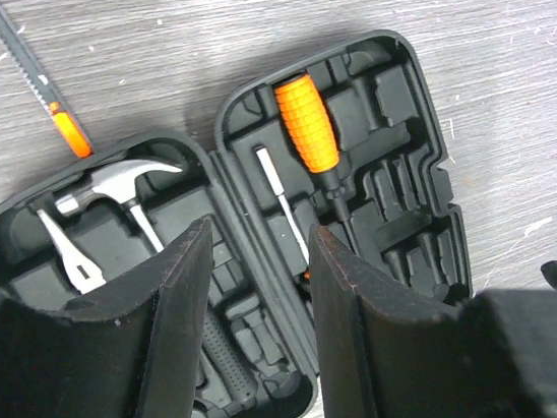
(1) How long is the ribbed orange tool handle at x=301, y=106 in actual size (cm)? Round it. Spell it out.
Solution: Six centimetres.
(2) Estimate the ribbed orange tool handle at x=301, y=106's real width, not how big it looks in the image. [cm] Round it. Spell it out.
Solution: Three centimetres.
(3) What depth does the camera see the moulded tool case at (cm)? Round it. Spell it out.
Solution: Thirty-one centimetres.
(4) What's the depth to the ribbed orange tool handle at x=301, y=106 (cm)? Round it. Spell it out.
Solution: Twenty-five centimetres.
